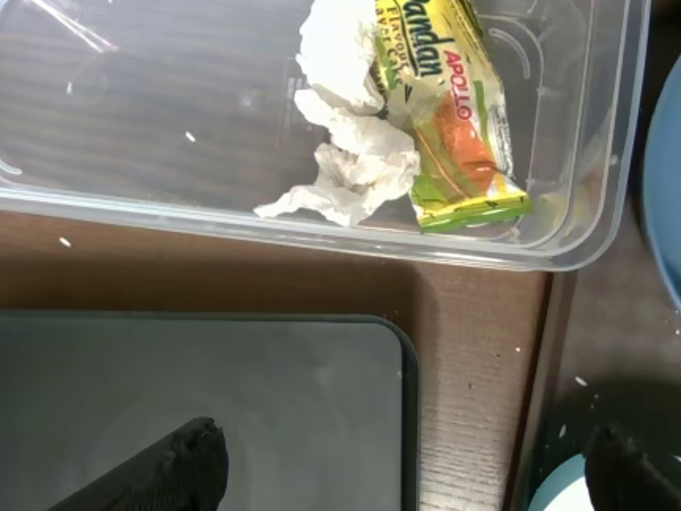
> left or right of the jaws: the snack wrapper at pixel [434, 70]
right
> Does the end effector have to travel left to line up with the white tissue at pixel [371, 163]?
yep
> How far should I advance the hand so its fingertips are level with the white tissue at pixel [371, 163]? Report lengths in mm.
153 mm
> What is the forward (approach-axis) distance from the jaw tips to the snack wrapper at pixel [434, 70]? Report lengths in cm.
18.5 cm
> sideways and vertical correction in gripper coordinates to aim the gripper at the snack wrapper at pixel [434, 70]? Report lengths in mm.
right 15 mm, then up 50 mm
